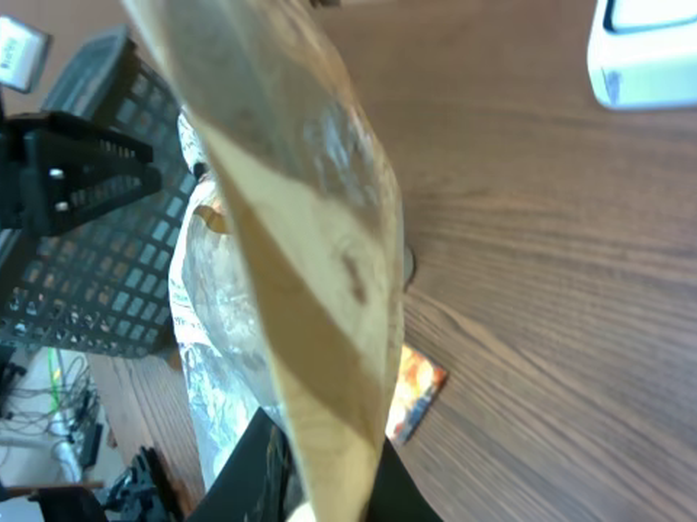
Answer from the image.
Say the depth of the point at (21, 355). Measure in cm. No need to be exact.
338 centimeters.

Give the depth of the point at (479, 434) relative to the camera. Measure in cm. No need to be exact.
38 centimeters.

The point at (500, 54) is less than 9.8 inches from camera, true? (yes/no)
No.

